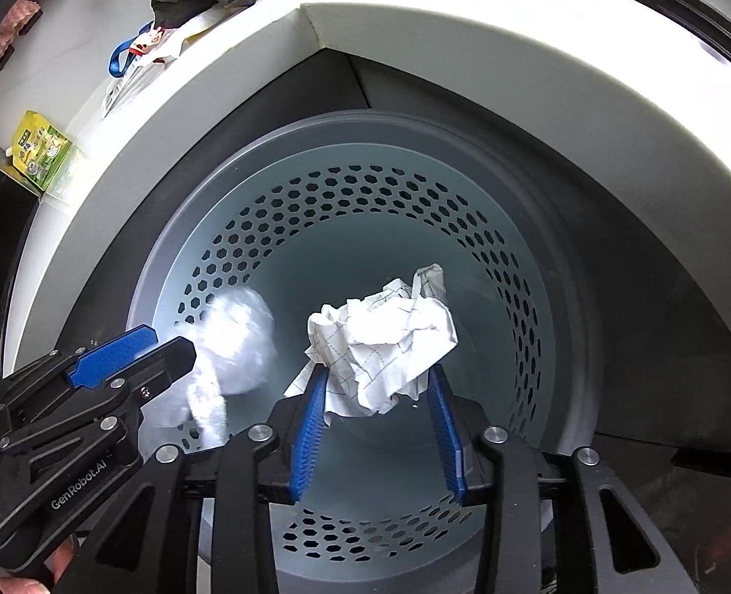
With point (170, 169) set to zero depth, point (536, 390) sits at -0.04 m.
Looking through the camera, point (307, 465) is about 0.08 m away.
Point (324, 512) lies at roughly 0.18 m from the camera.
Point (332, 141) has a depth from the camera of 0.17 m.
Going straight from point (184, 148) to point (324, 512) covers 0.26 m.
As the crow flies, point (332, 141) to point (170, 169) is 0.11 m.
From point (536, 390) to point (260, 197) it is 0.21 m.
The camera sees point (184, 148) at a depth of 0.15 m.
